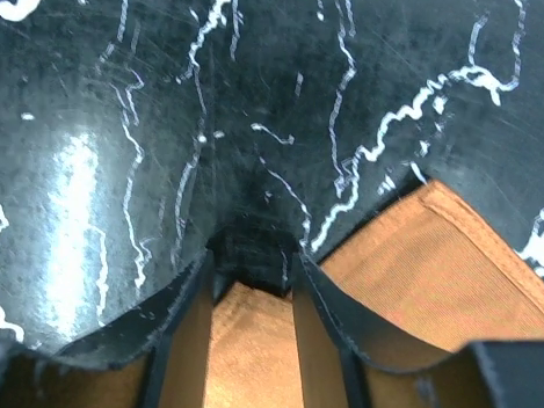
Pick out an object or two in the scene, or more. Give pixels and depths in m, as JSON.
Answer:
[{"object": "napkin", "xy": [459, 259], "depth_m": 0.156}]

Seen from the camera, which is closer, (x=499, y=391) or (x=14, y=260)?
(x=499, y=391)

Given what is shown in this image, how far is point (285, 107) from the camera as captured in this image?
0.14 metres

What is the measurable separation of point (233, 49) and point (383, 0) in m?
0.05

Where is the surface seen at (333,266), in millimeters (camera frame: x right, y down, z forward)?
(21, 21, 154)

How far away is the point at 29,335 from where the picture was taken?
156 mm

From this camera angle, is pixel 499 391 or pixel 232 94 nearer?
pixel 499 391

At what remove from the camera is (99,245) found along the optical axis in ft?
0.49

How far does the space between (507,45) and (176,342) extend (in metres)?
0.13

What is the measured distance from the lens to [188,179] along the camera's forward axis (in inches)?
5.70

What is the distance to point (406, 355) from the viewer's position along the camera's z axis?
0.07 m

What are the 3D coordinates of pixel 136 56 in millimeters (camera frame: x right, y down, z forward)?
(-41, -44, 135)

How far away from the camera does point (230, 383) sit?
16.4cm

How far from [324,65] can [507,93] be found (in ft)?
0.19

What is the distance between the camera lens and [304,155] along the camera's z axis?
0.14m

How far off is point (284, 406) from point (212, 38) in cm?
13.0

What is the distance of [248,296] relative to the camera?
155 millimetres
